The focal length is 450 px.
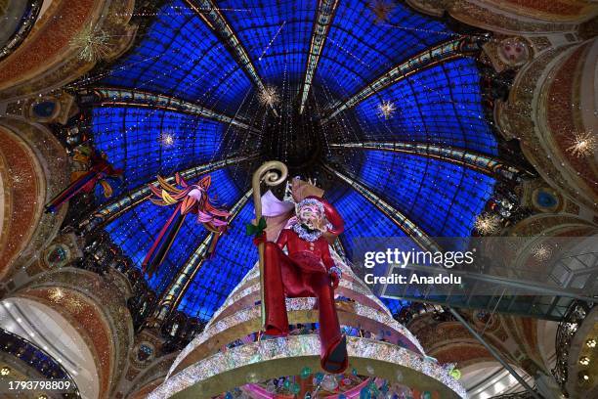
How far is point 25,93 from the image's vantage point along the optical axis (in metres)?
12.3

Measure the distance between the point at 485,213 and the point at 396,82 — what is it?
584cm

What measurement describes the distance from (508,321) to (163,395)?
14.8 m

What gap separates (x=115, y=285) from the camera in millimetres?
16922

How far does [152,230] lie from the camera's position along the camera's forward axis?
18328 millimetres

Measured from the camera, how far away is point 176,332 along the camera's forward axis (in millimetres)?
17766

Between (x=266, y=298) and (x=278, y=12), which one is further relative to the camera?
(x=278, y=12)

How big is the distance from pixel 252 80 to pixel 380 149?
582cm

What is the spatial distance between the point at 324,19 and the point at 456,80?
5035 millimetres

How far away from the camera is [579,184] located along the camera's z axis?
13.3 metres

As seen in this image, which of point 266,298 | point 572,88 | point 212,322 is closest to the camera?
point 266,298

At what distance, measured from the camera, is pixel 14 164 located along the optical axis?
13609mm

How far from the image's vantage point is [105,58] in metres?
13.2

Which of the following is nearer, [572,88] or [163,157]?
[572,88]

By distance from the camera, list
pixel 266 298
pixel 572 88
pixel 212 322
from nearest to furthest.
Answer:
pixel 266 298
pixel 212 322
pixel 572 88

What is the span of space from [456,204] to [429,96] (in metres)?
4.34

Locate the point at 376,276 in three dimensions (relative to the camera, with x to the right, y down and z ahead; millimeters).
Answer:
(1967, 1942, 11445)

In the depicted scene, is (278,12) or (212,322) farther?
(278,12)

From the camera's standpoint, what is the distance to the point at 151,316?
1759 centimetres

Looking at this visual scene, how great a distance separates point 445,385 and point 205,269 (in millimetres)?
15587

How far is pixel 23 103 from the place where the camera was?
1280 centimetres

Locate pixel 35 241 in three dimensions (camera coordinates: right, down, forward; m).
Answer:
(-8.33, 1.31, 14.30)

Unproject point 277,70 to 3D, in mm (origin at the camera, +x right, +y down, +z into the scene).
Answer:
(-858, -5015, 17641)
